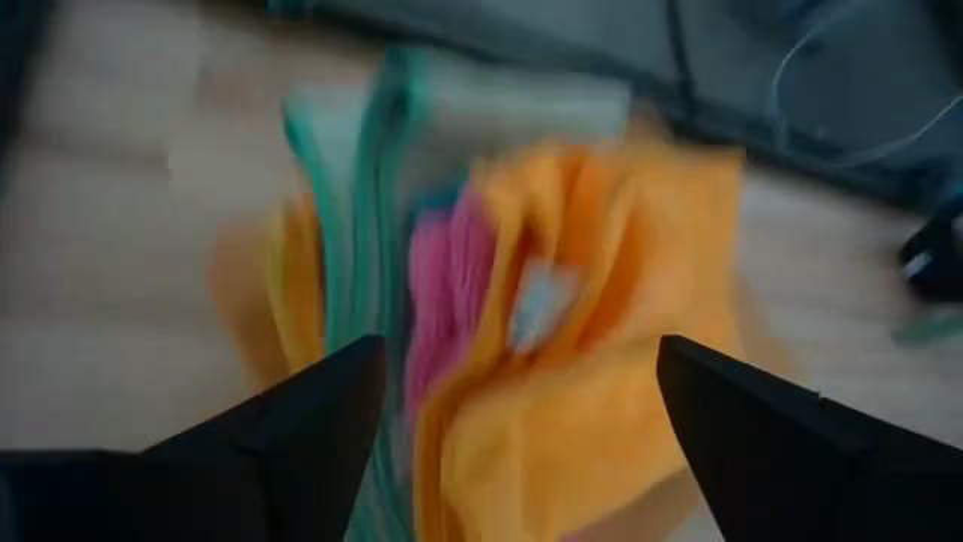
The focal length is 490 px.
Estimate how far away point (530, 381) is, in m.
0.180
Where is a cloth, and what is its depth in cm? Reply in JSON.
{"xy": [546, 441], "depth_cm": 17.9}
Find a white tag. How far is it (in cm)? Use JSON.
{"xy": [549, 283], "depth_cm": 19.0}
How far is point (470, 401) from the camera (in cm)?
17.3
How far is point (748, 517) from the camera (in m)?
0.076
